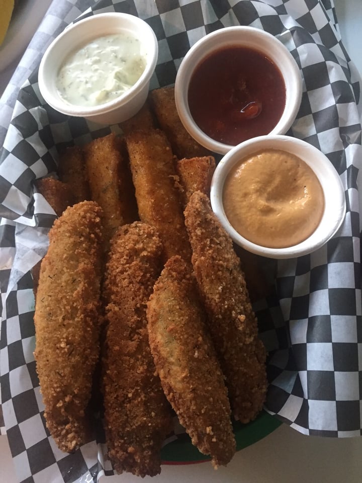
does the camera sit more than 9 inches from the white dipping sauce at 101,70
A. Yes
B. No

A.

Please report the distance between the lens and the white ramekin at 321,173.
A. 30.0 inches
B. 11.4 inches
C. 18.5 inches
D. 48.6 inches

B.

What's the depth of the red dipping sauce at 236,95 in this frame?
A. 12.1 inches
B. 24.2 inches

A.

